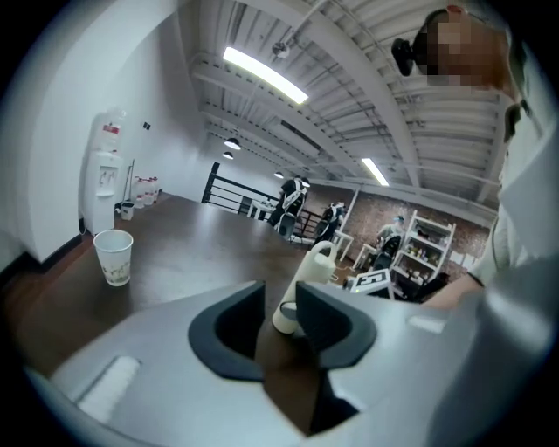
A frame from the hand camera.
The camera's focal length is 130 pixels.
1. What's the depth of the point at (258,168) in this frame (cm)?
547.0 cm
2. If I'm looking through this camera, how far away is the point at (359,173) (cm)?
373.5 cm
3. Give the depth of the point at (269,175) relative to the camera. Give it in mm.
5744 mm
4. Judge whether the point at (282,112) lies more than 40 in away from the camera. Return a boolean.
true
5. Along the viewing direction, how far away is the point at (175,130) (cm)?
219.2 cm
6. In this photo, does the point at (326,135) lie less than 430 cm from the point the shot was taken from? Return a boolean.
true
